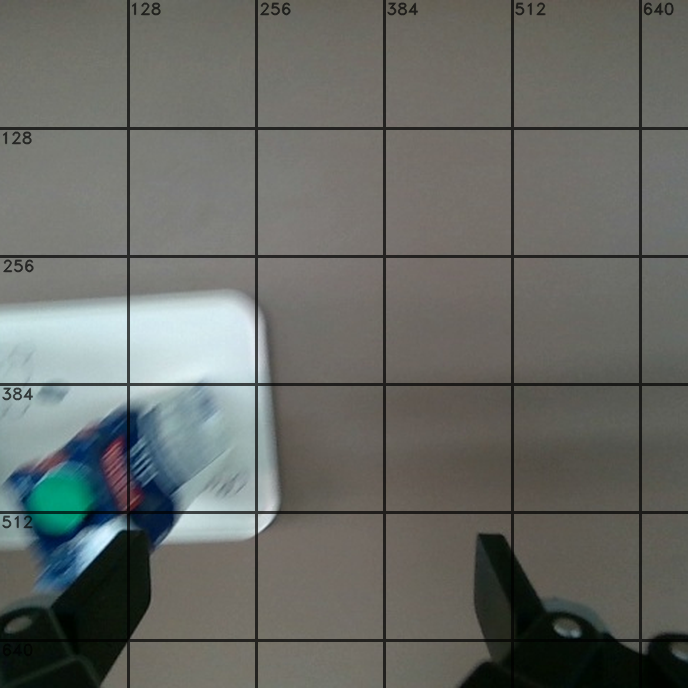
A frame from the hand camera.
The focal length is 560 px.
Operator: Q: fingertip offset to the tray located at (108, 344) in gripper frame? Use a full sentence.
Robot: Expressed in the hand's own frame, the displacement to the tray located at (108, 344) is 21.2 centimeters left, 2.1 centimeters up and 35.1 centimeters forward.
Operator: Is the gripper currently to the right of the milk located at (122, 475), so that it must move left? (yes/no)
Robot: yes
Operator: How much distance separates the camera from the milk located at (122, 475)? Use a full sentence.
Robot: The milk located at (122, 475) lies at roughly 33.9 centimeters from the camera.
